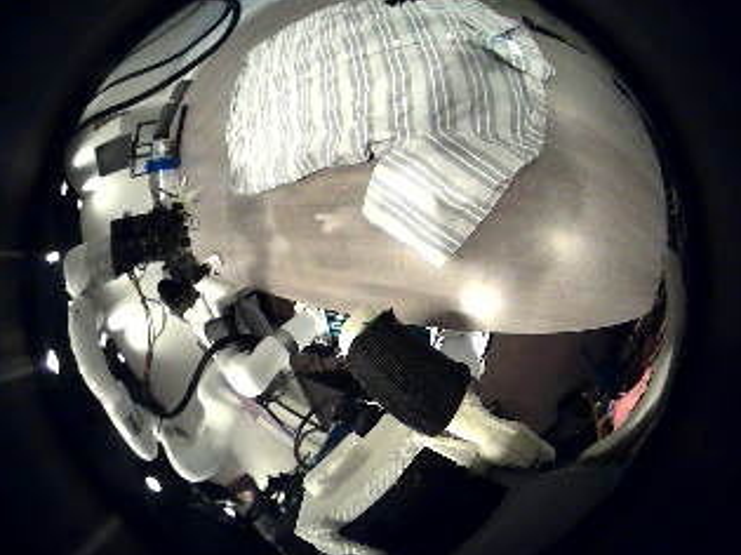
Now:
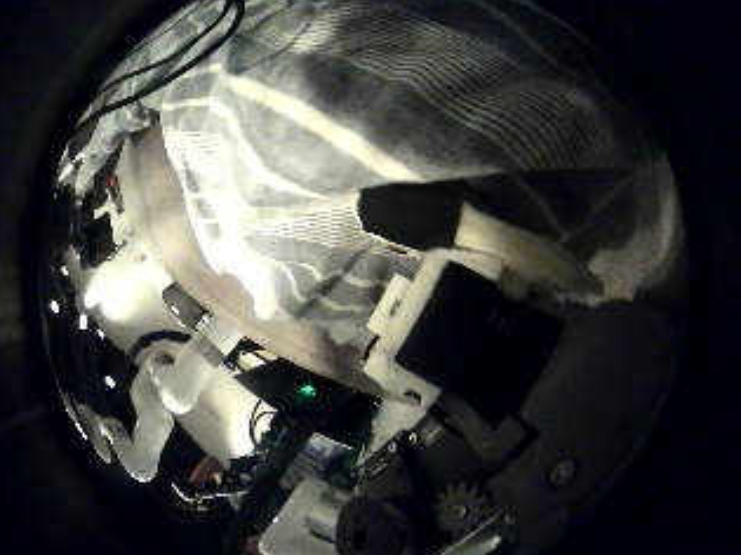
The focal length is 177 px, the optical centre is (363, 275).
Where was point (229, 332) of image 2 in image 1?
[306, 329]
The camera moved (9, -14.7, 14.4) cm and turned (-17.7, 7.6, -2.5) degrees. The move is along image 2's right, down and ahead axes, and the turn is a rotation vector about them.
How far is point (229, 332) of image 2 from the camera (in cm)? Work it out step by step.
In image 1: (306, 329)
Lens distortion: too large to triangulate
Estimated depth ≈ 36.5 cm
